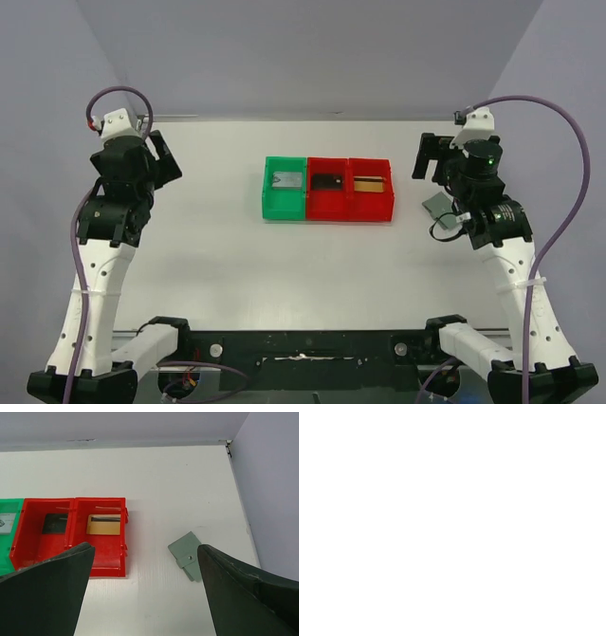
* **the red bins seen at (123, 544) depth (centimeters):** 38.9
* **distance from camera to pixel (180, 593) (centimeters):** 43.1
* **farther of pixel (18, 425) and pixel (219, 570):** pixel (18, 425)
